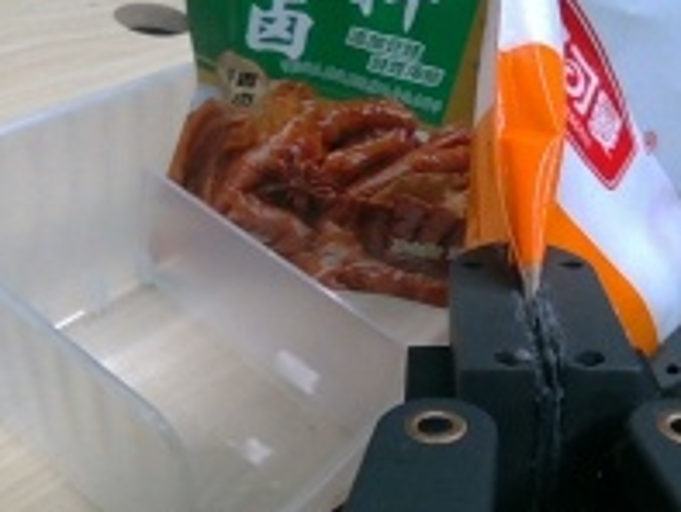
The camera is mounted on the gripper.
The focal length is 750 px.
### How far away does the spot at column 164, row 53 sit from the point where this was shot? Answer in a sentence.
Seen from the camera, the spot at column 164, row 53 lies at a depth of 496 mm.

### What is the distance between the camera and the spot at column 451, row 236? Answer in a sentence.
From the lens, the spot at column 451, row 236 is about 326 mm away.

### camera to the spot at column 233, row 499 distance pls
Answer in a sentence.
The spot at column 233, row 499 sits 270 mm from the camera.

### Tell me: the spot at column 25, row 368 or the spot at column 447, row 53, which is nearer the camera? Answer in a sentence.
When the spot at column 25, row 368 and the spot at column 447, row 53 are compared by distance to the camera, the closer is the spot at column 25, row 368.

